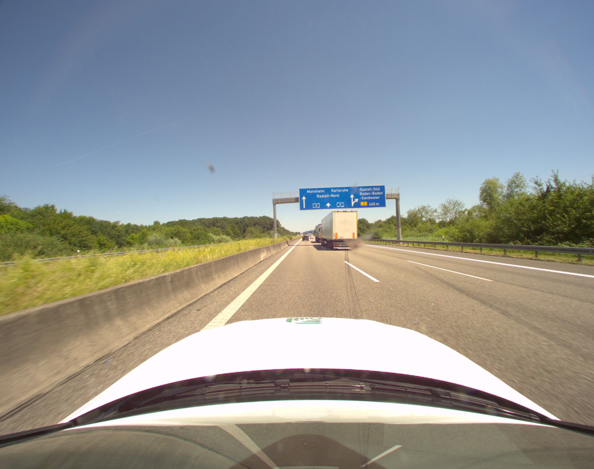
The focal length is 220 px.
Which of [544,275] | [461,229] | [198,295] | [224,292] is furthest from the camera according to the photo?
[461,229]

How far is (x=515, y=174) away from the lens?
4359 centimetres

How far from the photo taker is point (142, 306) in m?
3.80

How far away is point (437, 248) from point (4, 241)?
143 ft

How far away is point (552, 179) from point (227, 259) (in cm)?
2369

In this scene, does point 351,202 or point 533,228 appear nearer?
point 533,228

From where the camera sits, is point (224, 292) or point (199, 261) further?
point (199, 261)

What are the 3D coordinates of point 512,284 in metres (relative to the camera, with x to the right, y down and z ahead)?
(6.46, 1.54, 6.79)

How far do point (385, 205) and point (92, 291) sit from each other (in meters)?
35.6

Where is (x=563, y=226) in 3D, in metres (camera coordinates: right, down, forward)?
(17.83, -0.45, 15.09)

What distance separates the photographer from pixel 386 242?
36980mm

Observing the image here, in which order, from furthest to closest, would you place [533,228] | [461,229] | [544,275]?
[461,229]
[533,228]
[544,275]

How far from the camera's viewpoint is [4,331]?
207cm

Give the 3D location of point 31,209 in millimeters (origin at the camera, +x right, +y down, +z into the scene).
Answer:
(-64963, -5548, 53523)

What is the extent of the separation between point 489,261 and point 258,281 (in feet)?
41.7

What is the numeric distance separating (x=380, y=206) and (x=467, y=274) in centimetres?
2736

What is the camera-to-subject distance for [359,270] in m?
9.51

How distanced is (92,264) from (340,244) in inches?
754

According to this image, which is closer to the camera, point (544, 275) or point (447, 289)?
point (447, 289)

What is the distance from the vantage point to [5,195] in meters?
42.5

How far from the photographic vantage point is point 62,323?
8.41ft

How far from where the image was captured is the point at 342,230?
848 inches

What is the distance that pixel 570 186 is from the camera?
52.0 feet
